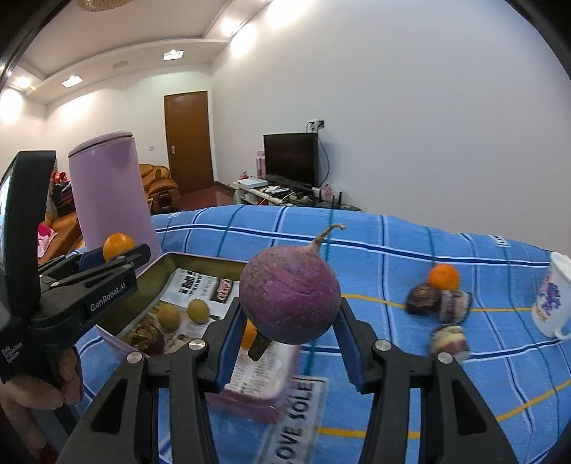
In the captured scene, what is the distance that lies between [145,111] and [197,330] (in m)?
4.461

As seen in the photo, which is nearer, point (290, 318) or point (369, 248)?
point (290, 318)

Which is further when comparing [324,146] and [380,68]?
[324,146]

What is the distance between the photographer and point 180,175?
3.744 metres

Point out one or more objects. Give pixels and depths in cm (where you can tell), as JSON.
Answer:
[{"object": "white mug", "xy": [551, 298]}, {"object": "round purple root vegetable", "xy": [289, 291], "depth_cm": 8.6}]

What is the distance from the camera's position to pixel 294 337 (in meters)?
0.088

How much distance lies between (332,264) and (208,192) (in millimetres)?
4061

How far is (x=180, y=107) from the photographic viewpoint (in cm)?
318.4

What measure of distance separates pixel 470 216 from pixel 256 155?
240.1cm

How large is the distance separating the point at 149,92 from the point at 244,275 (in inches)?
182.76

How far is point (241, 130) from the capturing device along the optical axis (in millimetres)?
2748

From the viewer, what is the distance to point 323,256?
0.295 metres

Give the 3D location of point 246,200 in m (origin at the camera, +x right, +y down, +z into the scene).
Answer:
(-0.456, -0.499, 2.328)

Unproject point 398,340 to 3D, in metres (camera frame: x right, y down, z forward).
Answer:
(0.111, 0.095, 0.187)

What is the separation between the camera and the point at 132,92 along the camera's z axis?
247.8cm

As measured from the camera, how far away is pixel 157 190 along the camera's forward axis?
270.9 centimetres

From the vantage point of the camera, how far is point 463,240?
0.851 ft

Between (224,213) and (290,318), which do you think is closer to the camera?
(290,318)
